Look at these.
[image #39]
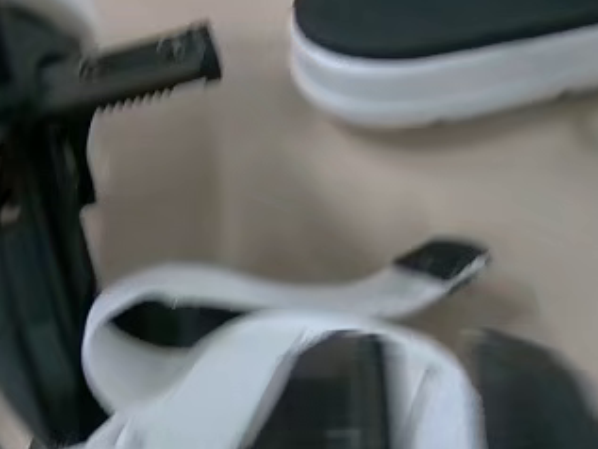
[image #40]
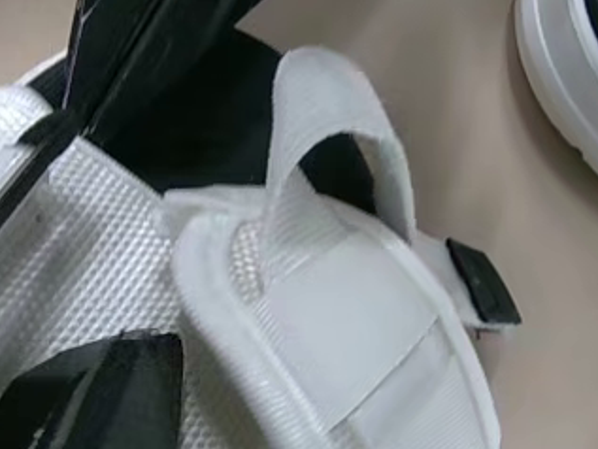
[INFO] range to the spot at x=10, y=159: 10 cm
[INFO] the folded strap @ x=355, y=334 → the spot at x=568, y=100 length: 12 cm
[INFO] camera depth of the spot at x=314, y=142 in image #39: 24 cm
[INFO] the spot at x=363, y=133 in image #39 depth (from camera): 24 cm
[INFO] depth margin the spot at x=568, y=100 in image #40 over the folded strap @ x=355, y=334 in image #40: 9 cm
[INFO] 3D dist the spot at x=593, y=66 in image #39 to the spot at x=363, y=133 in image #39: 8 cm
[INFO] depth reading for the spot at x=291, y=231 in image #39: 22 cm
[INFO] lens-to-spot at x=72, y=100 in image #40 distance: 11 cm
